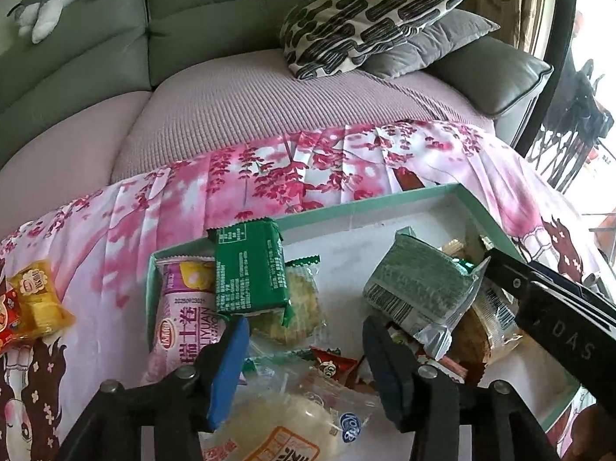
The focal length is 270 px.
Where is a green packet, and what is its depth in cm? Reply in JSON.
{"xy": [250, 266], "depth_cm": 15.5}
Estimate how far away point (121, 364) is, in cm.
16.0
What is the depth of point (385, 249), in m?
0.22
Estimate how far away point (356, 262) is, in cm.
20.9
